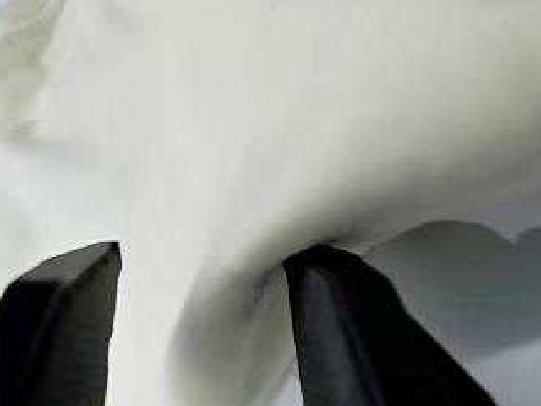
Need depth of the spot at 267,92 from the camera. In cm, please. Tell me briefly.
It's about 12.7 centimeters away.
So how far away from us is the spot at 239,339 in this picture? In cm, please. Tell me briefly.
9.5 centimeters from the camera.
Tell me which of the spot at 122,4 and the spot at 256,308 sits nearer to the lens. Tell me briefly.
The spot at 256,308 sits closer.
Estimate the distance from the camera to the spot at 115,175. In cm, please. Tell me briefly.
Depth: 17.3 centimeters.
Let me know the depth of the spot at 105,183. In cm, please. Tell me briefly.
The spot at 105,183 sits about 17.6 centimeters away.
